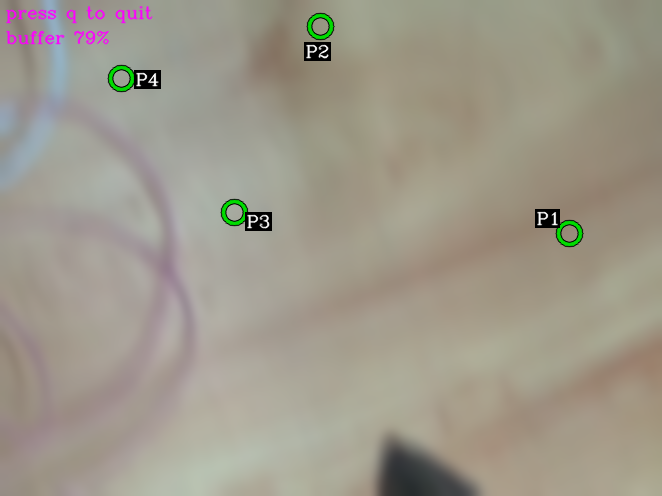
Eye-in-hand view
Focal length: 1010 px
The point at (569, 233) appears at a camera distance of 0.34 meters.
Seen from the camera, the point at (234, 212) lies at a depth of 0.29 meters.
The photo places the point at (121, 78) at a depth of 0.27 meters.
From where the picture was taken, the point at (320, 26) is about 0.29 meters away.
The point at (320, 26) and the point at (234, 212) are 0.06 meters apart.
